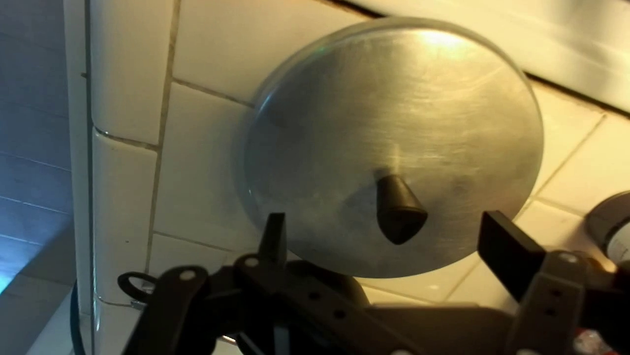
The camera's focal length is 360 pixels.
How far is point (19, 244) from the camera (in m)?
1.58
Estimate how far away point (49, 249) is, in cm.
160.0
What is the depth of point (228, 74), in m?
0.18
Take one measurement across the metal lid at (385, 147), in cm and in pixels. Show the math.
Actual size ~ 14.4 cm
Edges: (246, 144), (541, 151)
Size in pixels = sqrt((541 - 246)**2 + (151 - 144)**2) = 295 px
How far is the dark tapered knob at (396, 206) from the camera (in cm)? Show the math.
Actual size ~ 2.0 cm
Edges: (377, 221), (413, 194)
Size in pixels = sqrt((413 - 377)**2 + (221 - 194)**2) = 45 px
Distance from the camera = focal length * actual size / size in pixels = 360 * 2.0 / 45 = 16.0 cm
